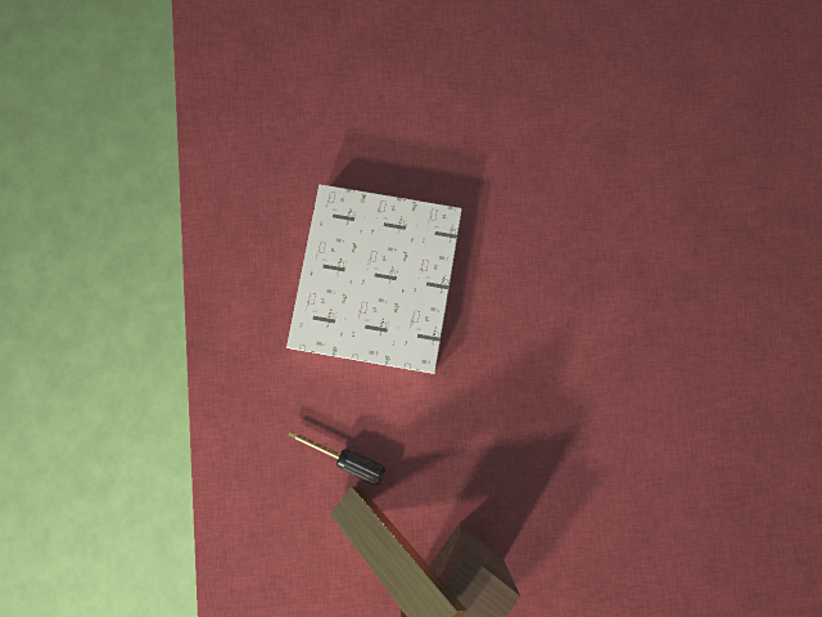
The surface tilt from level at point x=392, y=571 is 37°.
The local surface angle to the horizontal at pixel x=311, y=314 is 0°.
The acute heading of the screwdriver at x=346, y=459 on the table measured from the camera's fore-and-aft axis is 66°.
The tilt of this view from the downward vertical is 6°.
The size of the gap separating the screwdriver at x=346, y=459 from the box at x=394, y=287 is 9.6 centimetres.
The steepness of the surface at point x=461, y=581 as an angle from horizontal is 0°.
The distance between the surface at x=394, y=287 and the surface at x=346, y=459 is 21.0 centimetres.
